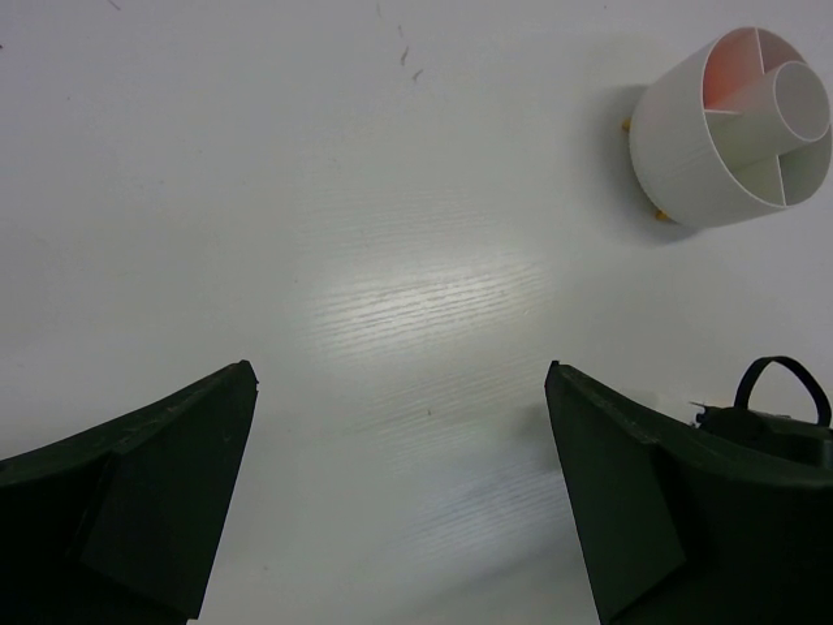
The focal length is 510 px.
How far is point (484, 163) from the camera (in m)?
0.409
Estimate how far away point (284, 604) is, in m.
0.324
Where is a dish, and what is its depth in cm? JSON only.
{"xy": [690, 156], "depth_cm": 39.9}
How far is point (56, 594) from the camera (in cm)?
7.1
